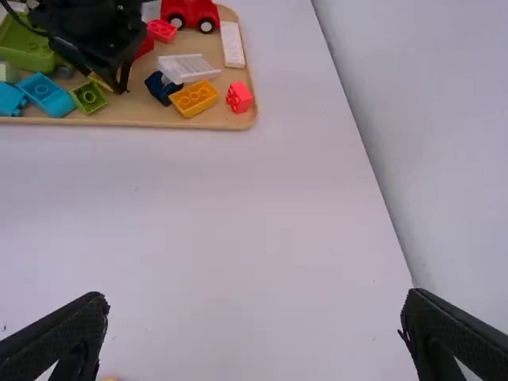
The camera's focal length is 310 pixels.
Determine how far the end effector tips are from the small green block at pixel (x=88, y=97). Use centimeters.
Around 39 centimeters.
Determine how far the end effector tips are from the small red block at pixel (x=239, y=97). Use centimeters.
Around 38 centimeters.
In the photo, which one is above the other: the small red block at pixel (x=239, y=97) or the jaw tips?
The small red block at pixel (x=239, y=97).
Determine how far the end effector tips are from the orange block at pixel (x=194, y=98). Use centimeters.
Around 38 centimeters.
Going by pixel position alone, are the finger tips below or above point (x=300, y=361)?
Above.
